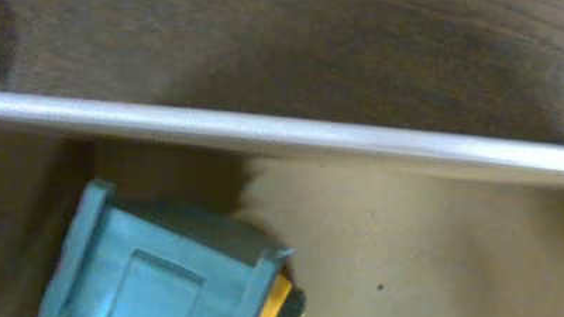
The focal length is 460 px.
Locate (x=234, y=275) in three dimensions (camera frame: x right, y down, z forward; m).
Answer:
(-0.010, 0.027, 0.103)

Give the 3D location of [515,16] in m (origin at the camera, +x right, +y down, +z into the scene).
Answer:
(0.083, -0.051, 0.159)

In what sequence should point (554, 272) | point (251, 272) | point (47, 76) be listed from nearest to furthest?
point (251, 272), point (554, 272), point (47, 76)

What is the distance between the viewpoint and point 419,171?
0.157 m

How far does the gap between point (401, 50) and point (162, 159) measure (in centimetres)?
9.5

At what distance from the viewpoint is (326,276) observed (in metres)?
0.162

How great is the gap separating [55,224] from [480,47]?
15.8 cm

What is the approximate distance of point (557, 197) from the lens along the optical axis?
151mm

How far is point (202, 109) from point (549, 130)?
125 mm

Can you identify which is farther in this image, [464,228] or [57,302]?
[464,228]

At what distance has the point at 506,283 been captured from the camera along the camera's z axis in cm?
15.2

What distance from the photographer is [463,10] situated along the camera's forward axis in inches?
6.37

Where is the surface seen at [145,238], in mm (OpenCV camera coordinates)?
(-31, 19, 107)

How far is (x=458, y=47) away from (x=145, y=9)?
115 mm

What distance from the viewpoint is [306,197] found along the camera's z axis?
16.5cm

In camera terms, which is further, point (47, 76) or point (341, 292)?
point (47, 76)

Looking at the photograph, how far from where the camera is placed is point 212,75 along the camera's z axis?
0.174 meters

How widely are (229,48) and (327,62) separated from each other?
0.037 meters

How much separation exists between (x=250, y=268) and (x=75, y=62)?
0.120 m

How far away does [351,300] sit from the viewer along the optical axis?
0.527 feet

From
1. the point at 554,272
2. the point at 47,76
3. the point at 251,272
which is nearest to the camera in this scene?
the point at 251,272

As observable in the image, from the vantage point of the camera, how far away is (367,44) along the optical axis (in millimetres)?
166

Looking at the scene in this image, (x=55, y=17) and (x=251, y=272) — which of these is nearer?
(x=251, y=272)
